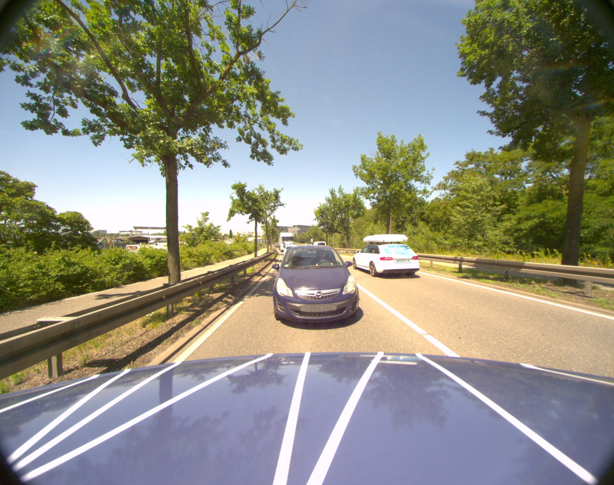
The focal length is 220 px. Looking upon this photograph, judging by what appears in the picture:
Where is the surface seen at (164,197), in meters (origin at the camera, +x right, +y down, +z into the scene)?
(-3.45, -1.14, 5.18)

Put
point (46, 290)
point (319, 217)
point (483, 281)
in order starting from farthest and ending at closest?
point (319, 217), point (483, 281), point (46, 290)

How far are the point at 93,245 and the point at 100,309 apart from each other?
35.3 ft

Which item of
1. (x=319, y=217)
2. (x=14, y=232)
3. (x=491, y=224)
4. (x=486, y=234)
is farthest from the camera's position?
(x=319, y=217)

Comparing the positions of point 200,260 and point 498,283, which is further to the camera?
point 200,260

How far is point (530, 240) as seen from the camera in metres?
18.8

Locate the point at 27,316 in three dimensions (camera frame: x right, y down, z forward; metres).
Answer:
(-6.12, 1.56, 4.69)

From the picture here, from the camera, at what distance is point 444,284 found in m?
7.89

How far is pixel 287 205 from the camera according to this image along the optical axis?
99.4 ft

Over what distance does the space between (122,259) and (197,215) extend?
640 inches

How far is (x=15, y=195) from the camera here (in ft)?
31.2

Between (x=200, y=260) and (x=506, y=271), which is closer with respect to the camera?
(x=506, y=271)

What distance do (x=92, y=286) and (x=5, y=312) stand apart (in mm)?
1787

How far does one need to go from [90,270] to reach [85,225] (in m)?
7.56

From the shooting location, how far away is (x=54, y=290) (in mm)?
5564

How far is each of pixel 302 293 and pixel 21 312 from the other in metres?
6.42

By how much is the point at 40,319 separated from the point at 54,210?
1117 centimetres

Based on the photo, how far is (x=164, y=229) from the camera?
524cm

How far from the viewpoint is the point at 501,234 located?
16.7m

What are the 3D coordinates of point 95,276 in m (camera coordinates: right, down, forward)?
(-6.84, 1.02, 6.92)

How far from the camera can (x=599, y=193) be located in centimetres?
1250

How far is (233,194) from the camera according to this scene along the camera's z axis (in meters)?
17.5

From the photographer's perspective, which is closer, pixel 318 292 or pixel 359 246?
pixel 318 292
